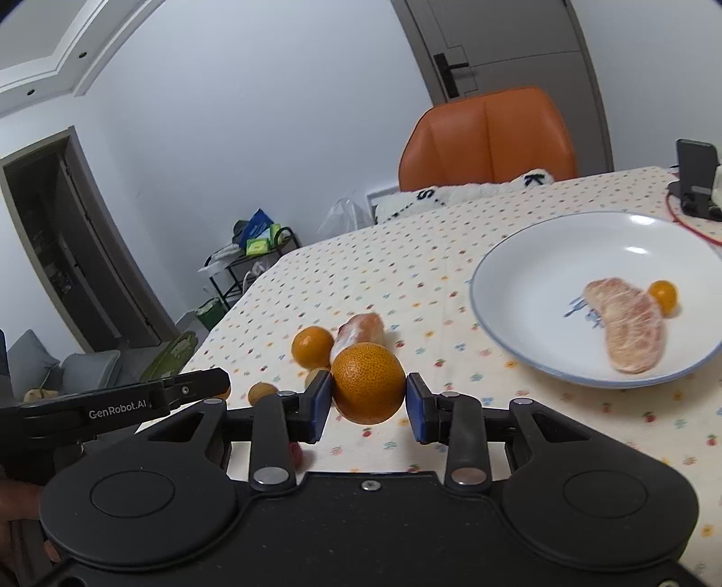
Between point (110, 360) and point (139, 129), the one more in the foreground is point (110, 360).
The camera's distance to point (527, 124) is greater than its distance to point (441, 300) by 33.2 cm.
As for point (595, 331) and point (264, 61), the farther away is point (264, 61).
